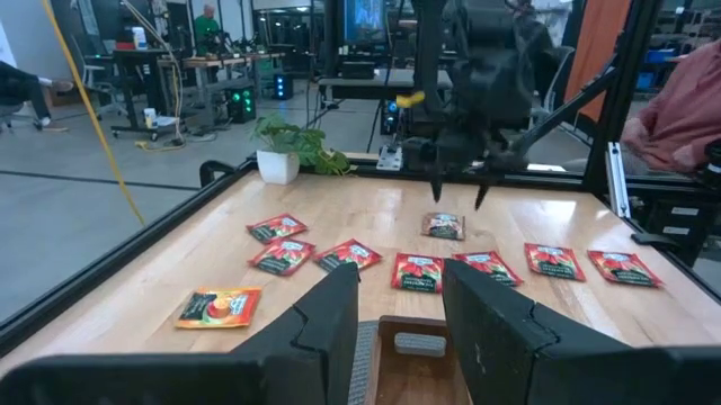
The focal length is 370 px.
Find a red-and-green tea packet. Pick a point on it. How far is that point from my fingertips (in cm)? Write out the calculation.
Where the fingertips would meet: at (397, 270), depth ~ 11.0 cm
Red-and-green tea packet: at (552, 260), depth ~ 49.8 cm
Ahead = object depth - fingertip depth = 49.8 - 11.0 = 38.8 cm
Right of the fingertips ~ 24.9 cm
Down from the fingertips ~ 5.5 cm
Distance = sqrt(ahead**2 + right**2 + down**2) = sqrt(38.8**2 + 24.9**2 + 5.5**2) = 46.4 cm
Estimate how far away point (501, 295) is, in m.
0.08
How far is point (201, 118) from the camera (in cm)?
502.0
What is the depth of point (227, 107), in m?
5.15
